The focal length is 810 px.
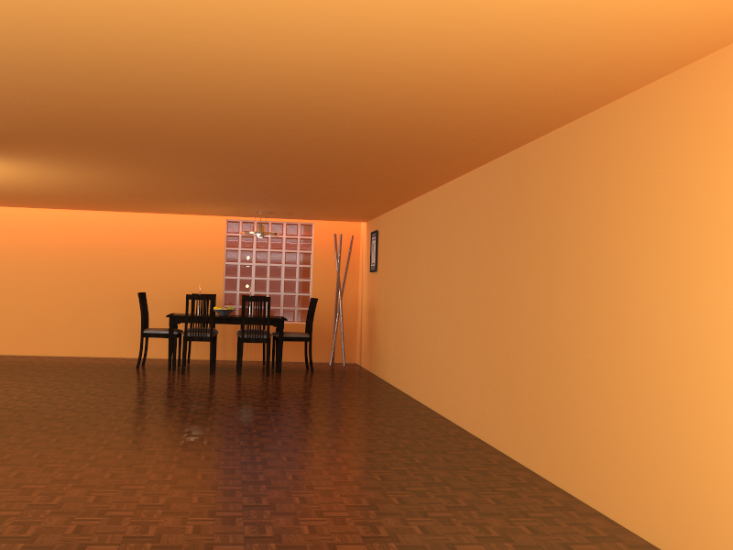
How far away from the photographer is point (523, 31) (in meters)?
2.55

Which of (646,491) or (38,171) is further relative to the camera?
(38,171)

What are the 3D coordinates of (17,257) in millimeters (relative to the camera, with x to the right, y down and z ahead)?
(-4137, -210, 9452)

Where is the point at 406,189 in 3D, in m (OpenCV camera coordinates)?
(0.32, -0.69, 6.51)

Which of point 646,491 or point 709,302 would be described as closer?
point 709,302

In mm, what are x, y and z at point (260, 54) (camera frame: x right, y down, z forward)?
(-377, -785, 2854)

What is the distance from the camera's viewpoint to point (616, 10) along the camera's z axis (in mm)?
2350

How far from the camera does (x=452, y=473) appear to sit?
409 centimetres

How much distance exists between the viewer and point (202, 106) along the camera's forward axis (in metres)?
3.71

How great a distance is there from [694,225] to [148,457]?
9.23ft

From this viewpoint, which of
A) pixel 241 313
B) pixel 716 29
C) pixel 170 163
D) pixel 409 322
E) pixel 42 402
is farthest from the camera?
pixel 241 313

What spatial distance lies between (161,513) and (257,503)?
406 mm

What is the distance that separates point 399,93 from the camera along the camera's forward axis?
339cm

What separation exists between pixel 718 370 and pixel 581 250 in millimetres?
1136

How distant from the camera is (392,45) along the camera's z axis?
8.92 feet

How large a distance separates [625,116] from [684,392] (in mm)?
1147

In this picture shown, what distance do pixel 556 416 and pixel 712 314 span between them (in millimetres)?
1365

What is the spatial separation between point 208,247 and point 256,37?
7.35 metres

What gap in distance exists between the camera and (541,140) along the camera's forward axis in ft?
13.9

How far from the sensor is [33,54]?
2.91m

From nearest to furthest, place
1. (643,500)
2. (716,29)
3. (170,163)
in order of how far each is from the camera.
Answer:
(716,29) < (643,500) < (170,163)

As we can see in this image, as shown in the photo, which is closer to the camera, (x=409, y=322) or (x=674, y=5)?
(x=674, y=5)

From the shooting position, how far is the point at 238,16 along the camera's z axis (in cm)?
246
